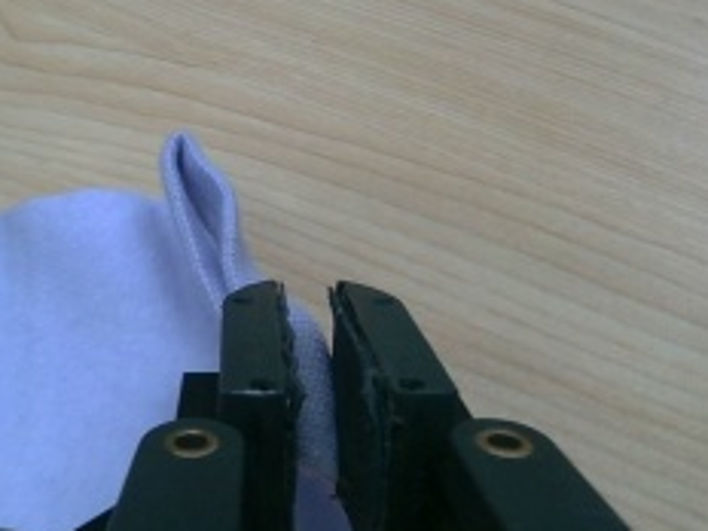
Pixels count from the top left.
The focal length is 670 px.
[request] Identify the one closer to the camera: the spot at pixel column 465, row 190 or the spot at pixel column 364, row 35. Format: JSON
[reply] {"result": "spot at pixel column 465, row 190"}
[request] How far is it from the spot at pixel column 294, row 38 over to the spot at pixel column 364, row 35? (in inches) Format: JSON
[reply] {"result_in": 0.9}
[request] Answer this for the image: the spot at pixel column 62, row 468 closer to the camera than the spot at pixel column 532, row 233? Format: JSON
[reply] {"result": true}
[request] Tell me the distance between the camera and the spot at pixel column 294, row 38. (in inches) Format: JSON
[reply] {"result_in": 8.2}
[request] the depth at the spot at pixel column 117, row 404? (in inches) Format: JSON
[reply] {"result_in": 4.6}
